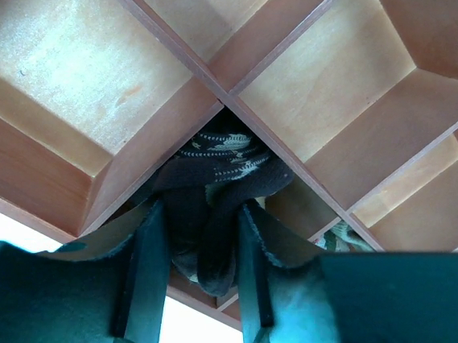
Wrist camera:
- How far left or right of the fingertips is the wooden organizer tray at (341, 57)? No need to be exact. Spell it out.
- Right by seven centimetres.
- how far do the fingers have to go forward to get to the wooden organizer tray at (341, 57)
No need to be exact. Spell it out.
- Six centimetres.
